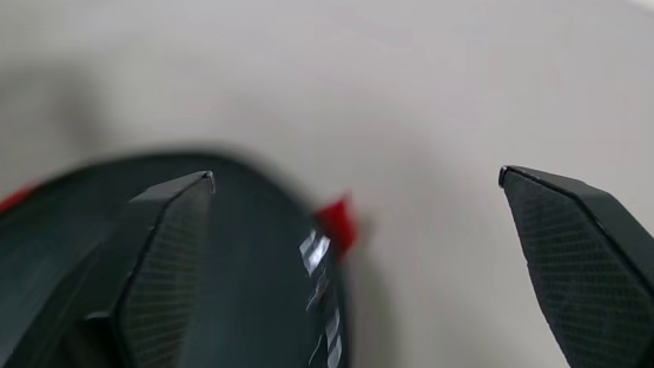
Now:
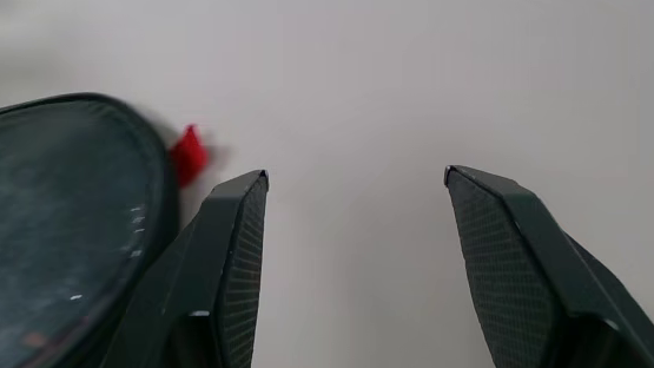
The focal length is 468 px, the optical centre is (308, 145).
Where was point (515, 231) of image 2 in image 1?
on the gripper
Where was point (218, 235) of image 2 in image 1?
on the gripper
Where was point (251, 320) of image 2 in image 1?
on the gripper
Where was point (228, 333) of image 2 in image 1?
on the gripper
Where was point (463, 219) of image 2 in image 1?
on the gripper
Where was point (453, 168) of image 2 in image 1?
on the gripper
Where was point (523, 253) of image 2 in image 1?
on the gripper
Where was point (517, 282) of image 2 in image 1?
on the gripper
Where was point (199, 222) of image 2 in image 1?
on the gripper
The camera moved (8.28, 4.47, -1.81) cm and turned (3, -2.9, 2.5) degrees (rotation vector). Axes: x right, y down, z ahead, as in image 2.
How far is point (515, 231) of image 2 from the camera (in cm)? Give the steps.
In image 1: it moves with the camera, so can't triangulate
Depth by eye ≈ 7.0 cm
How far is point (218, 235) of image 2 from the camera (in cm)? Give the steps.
In image 1: it moves with the camera, so can't triangulate
Depth by eye ≈ 7.0 cm
